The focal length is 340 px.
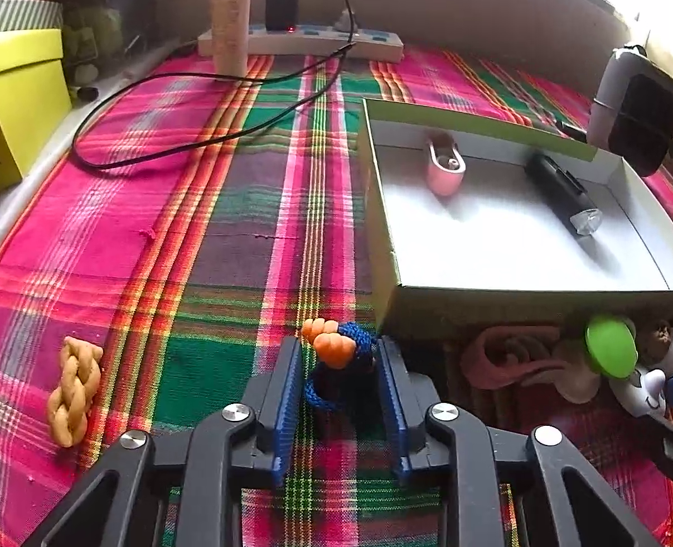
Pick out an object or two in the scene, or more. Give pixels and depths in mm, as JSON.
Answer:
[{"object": "counter", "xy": [227, 242], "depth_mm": 161}, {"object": "box", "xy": [506, 292], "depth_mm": 110}, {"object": "tan braid", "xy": [73, 390], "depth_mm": 95}]

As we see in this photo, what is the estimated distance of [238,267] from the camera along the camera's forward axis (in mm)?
153

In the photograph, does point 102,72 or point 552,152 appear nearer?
point 552,152

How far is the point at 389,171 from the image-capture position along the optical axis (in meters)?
0.203

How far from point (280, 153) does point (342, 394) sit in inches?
6.08

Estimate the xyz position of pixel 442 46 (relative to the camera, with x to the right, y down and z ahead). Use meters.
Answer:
(0.178, -0.379, 0.465)

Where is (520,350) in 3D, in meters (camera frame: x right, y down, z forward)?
(0.072, 0.031, 0.120)

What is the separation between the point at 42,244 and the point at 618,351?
0.972 ft

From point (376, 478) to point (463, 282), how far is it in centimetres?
9.7

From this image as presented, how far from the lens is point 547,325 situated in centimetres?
12.9

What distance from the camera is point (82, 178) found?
18.3cm

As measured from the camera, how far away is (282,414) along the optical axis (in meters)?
0.081

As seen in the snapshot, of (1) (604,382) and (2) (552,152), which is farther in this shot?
(2) (552,152)

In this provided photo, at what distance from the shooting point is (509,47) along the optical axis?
45.7 cm

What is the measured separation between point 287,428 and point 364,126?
0.522ft

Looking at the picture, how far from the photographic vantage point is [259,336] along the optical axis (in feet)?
0.436

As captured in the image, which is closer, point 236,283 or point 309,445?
point 309,445

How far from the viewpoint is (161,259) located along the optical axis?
0.150 m
